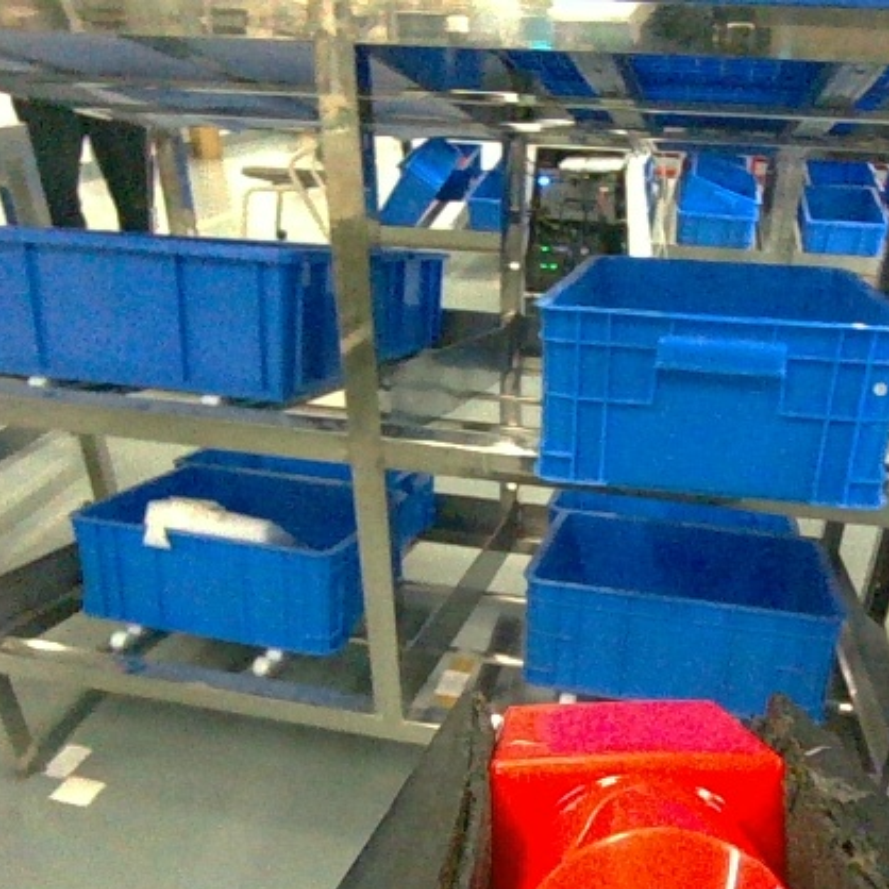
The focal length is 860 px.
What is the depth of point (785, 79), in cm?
81.7
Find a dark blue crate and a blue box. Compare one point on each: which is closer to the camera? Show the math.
Dark blue crate: at (645, 607), depth ≈ 111.9 cm
Blue box: at (696, 377), depth ≈ 73.0 cm
Comparison: 73.0 < 111.9
Answer: blue box
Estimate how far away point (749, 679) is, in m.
1.135
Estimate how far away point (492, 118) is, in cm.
117.5
